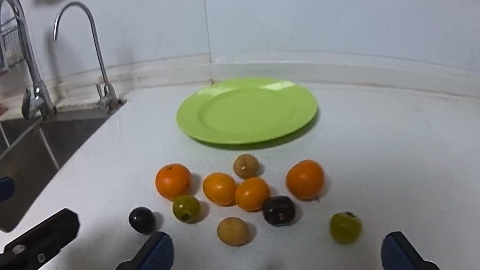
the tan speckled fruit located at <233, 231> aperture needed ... 0.03 m
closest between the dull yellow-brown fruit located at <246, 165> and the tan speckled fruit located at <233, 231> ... The tan speckled fruit
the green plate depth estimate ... 0.43 m
